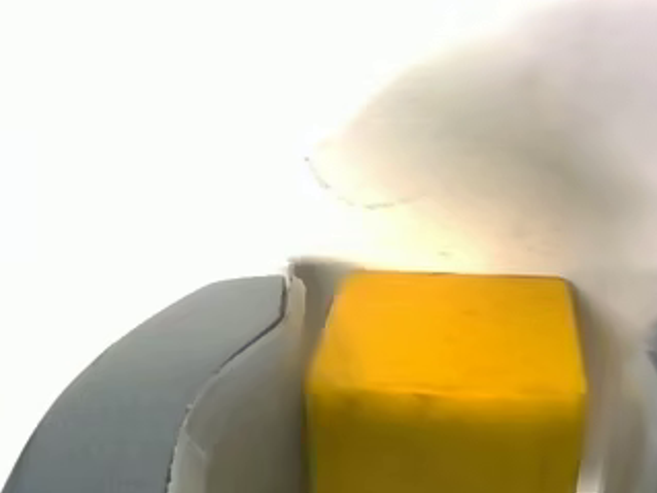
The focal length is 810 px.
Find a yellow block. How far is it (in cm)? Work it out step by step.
Pixel: (445, 446)
Edge pixels: (306, 428), (583, 439)
Size in the image = sqrt((583 - 306)^2 + (439 - 428)^2) = 277 px
Actual size: about 4.0 cm
Depth = focal length * actual size / size in the image = 810 * 4.0 / 277 = 11.7 cm
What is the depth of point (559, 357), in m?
0.120
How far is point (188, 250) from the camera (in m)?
0.154
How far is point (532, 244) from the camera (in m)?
0.140
